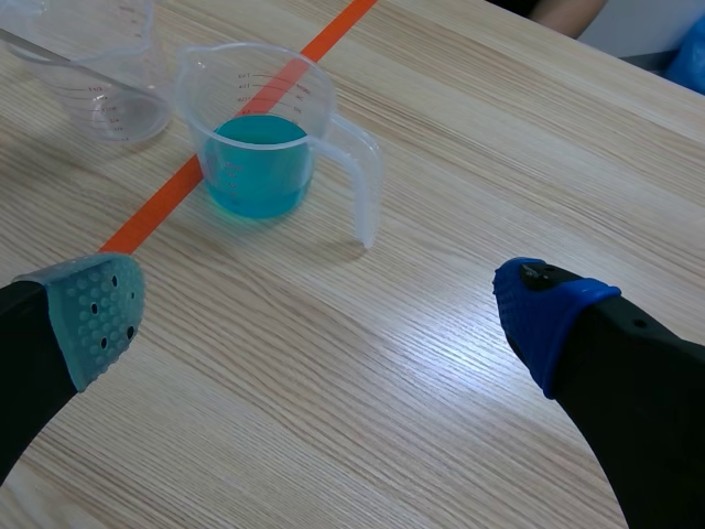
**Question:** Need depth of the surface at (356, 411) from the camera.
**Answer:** 0.270 meters

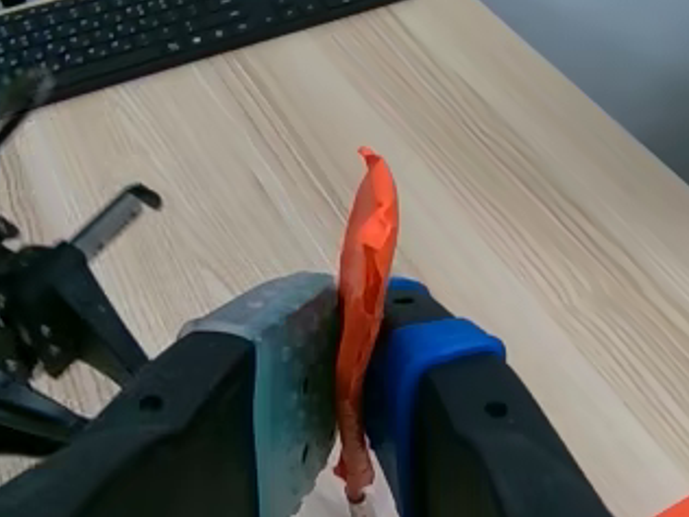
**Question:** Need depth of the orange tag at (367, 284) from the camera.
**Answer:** 0.112 meters

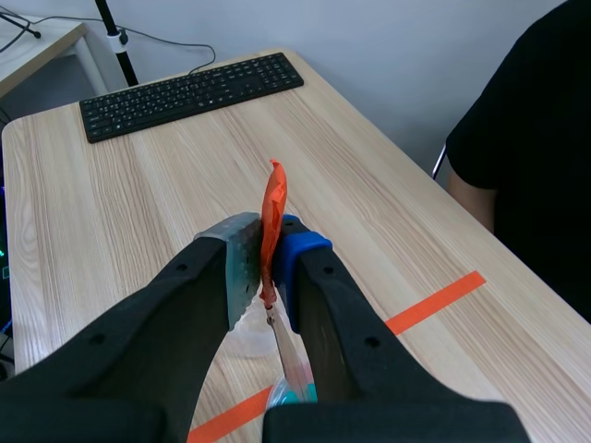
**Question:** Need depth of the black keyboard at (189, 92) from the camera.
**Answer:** 0.699 meters

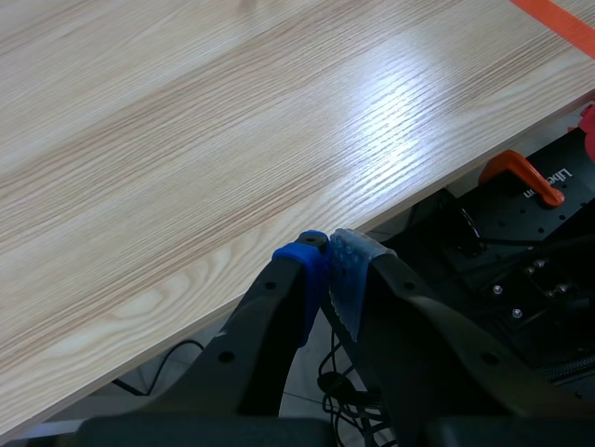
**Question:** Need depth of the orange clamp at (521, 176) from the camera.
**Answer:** 0.444 meters

